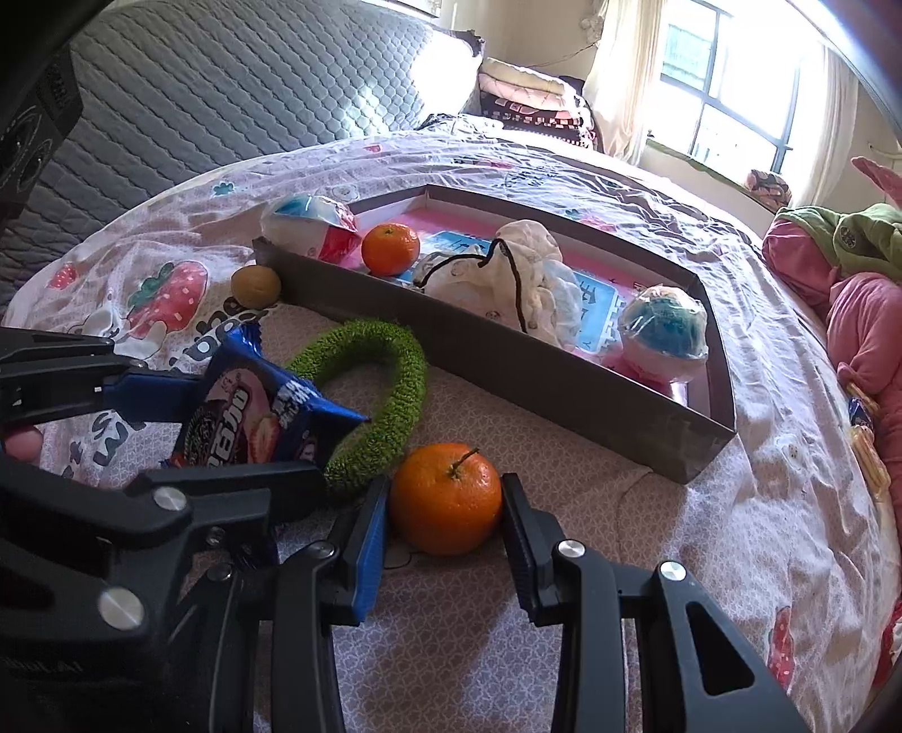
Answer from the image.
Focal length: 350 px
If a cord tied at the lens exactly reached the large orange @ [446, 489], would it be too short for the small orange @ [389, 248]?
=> Yes.
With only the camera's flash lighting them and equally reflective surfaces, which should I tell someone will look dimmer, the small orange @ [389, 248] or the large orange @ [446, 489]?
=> The small orange.
